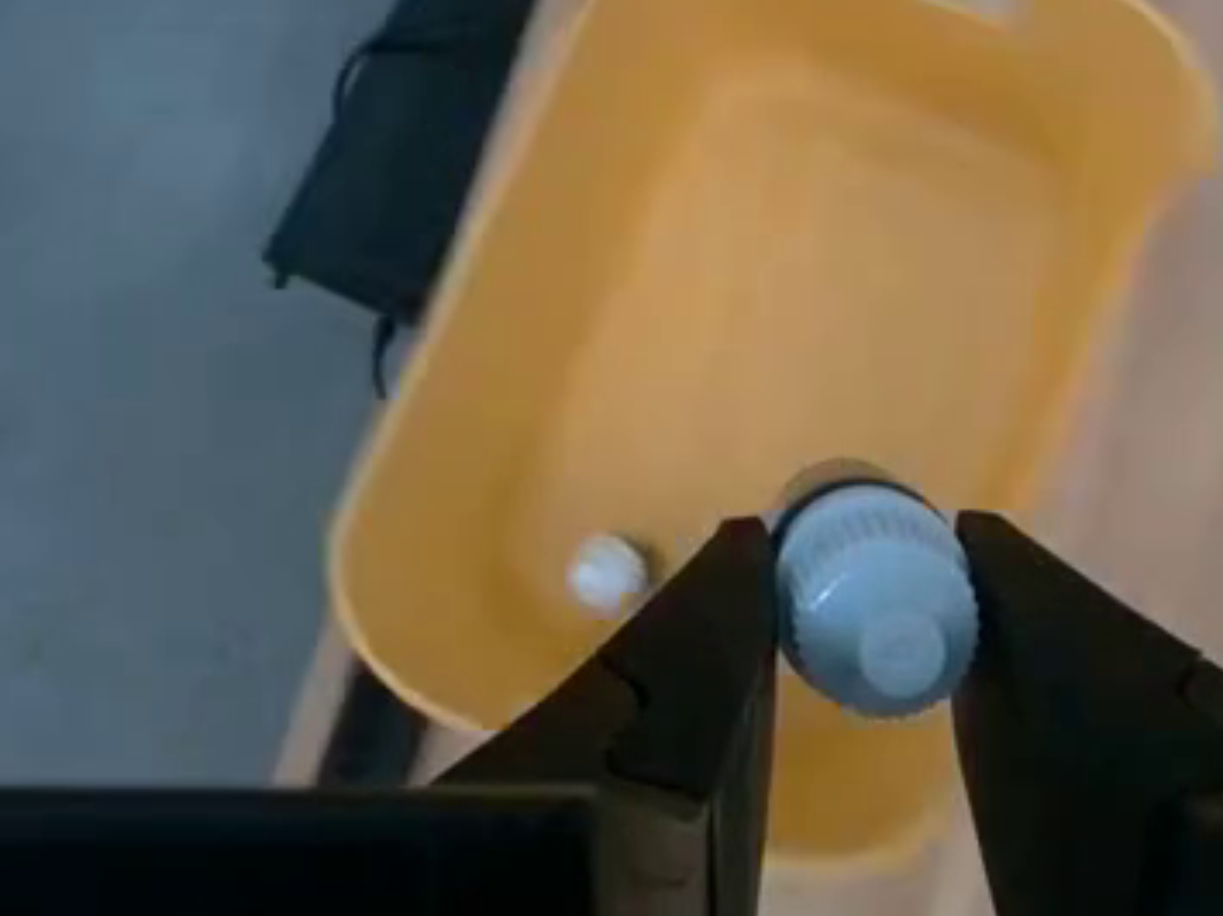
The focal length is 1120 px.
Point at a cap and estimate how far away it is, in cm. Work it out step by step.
Position in the image: (876, 583)
Edge pixels: (878, 483), (878, 714)
Size in pixels = 714 - 483 = 231 px
Actual size ≈ 2.0 cm
Depth = focal length × actual size / size in pixels = 1120 × 2.0 / 231 = 9.7 cm
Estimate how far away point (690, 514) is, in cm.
31.1
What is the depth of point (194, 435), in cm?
118.2
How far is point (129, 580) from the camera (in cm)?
116.2
